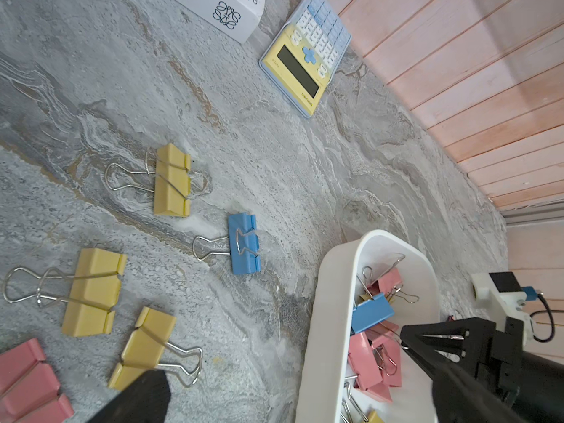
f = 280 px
[request] Seen from the camera, which direction should I sweep my arm to get from the blue clip near x=244, y=243 over to the yellow clip near x=95, y=285: left or right?
[reply] Left
[request] From the camera's view, which of right or left makes the statement 'the pink clip near x=34, y=403 lies to the ___ of the blue clip near x=244, y=243' untrue?
[reply] Right
[request] Imagine wiping the image blank with a sideways stroke beginning at the right border. Does the pink clip near x=34, y=403 vanish ahead of the centre point?
[reply] No
[request] If something moved straight from the lens to each object at the same pace, which trip, to the blue clip near x=244, y=243 or the pink clip near x=34, y=403, would be quicker?
[reply] The pink clip
[request] A scanner reads this picture one horizontal line at a time, beginning with the top line. Which of the pink clip near x=34, y=403 or the yellow clip near x=95, y=285 does it reach first?
[reply] The yellow clip
[request] With only the camera's flash lighting them and equally reflective surfaces, which should I tell someone will look dimmer, the blue clip near x=244, y=243 or the pink clip near x=34, y=403?
[reply] The blue clip
